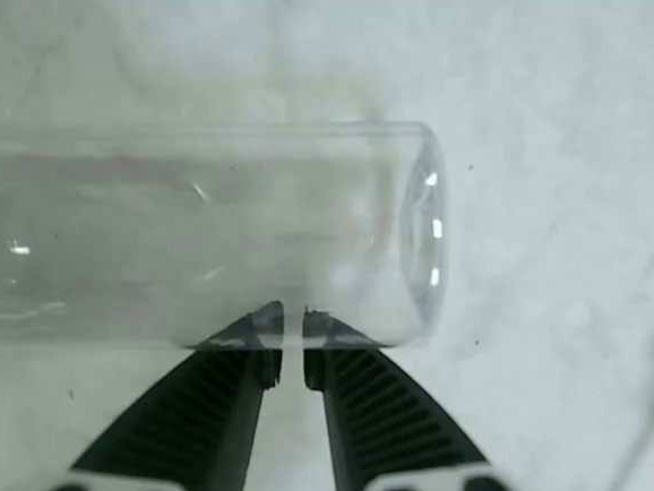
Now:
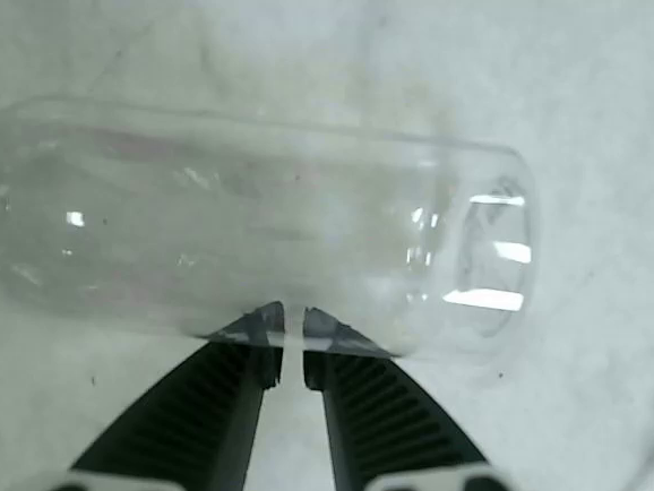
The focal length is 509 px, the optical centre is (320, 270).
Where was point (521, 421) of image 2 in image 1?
[507, 388]
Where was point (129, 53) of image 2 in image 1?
[46, 69]
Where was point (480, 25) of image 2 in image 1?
out of view
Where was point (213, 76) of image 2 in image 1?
[131, 79]
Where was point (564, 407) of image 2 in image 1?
[551, 369]
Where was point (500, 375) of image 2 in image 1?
[476, 342]
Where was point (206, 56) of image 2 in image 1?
[121, 59]
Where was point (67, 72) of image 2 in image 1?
out of view
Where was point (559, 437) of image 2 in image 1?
[551, 400]
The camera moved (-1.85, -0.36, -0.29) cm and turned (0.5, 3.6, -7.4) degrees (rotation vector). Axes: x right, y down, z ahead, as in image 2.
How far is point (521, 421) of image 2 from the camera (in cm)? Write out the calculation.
Match in image 1: (507, 388)
Lens distortion: small
Without the rotation = (507, 388) rotated by (-0.5, -3.6, 7.4) degrees = (455, 411)
Parallax in x = 455 - 521 = -66 px
Pixels from centre = 455 - 320 = 135 px
Depth = (focal length × move right - pixels from centre × move ahead) / parallax = (509 × (-1.85) - 135 × (-0.29)) / (-66) = (-941.65 - (-39.15)) / (-66) = -902.5 / (-66) = 13.7 cm
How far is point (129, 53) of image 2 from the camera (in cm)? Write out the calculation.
Match in image 1: (46, 69)
Lens distortion: small
Without the rotation = (46, 69) rotated by (-0.5, -3.6, 7.4) degrees = (34, 30)
Parallax in x = 34 - 129 = -95 px
Pixels from centre = 34 - 320 = -286 px
Depth = (focal length × move right - pixels from centre × move ahead) / parallax = (509 × (-1.85) - (-286) × (-0.29)) / (-95) = (-941.65 - 82.94) / (-95) = -1024.59 / (-95) = 10.8 cm
